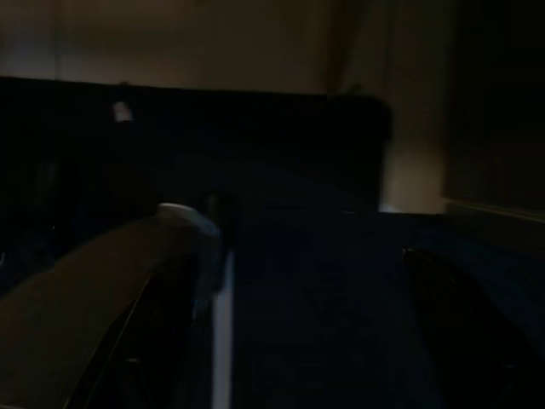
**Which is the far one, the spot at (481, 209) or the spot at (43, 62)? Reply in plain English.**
The spot at (43, 62) is more distant.

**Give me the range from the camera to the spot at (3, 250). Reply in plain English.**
Estimated at 0.578 meters.

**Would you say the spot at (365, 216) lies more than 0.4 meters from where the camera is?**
Yes.

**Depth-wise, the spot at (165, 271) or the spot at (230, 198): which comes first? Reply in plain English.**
Going with the spot at (165, 271).

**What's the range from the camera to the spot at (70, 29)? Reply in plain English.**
Close to 0.575 meters.

